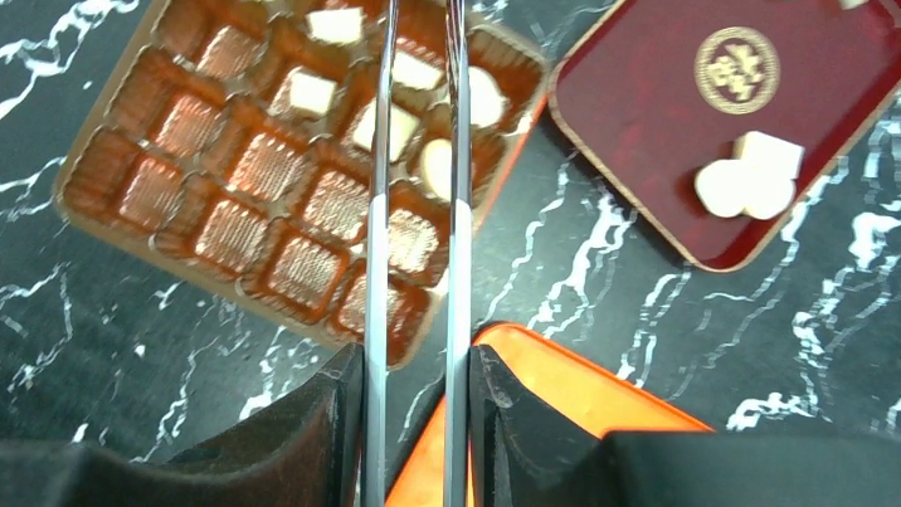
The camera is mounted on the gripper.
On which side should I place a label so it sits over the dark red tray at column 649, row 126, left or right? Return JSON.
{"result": "right"}

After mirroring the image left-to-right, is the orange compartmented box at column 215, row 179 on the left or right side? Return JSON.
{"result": "right"}

